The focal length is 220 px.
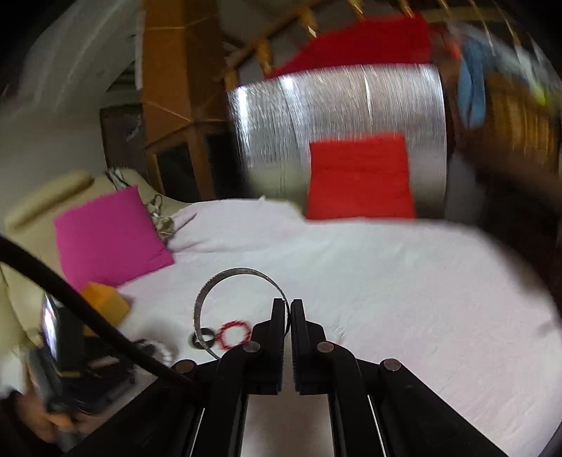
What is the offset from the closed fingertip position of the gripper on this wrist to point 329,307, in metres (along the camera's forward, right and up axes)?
(0.207, 0.071, -0.060)

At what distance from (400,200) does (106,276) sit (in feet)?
3.21

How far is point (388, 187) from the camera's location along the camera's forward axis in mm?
691

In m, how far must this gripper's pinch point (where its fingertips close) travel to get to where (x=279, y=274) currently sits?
0.32

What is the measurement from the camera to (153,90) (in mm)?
764

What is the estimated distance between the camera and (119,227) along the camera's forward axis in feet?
1.76

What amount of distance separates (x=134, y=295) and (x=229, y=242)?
31.4 cm

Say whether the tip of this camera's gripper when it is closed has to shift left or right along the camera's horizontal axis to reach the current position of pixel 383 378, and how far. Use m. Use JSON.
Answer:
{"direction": "right", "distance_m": 0.033}

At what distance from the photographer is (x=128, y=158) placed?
3.43 meters

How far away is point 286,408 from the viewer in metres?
0.20

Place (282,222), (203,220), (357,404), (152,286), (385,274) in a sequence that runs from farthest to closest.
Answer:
(203,220), (282,222), (152,286), (385,274), (357,404)

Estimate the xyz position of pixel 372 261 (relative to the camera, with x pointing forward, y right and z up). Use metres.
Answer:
(0.436, 0.187, -0.029)

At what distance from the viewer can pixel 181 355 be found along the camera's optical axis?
0.935ft

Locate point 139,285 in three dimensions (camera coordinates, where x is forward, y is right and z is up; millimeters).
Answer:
(488, -398, -103)

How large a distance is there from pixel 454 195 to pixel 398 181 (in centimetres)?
34.6

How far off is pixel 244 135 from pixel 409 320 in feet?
3.43

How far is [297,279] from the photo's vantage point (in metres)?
0.42

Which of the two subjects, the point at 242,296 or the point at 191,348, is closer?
the point at 191,348

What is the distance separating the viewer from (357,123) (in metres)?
0.76

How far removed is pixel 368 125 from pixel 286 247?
0.64 meters

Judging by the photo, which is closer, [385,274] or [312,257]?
[385,274]

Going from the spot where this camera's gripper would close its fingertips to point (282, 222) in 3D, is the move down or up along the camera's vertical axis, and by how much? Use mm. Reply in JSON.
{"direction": "up", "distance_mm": 111}

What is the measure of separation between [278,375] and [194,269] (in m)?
0.51

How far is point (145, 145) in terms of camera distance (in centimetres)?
92.9

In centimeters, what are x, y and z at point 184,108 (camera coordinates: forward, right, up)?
(77.4, -46.5, 64.8)

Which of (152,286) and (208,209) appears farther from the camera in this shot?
(208,209)

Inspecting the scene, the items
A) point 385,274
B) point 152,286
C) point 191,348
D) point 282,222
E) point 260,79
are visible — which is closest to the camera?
point 191,348
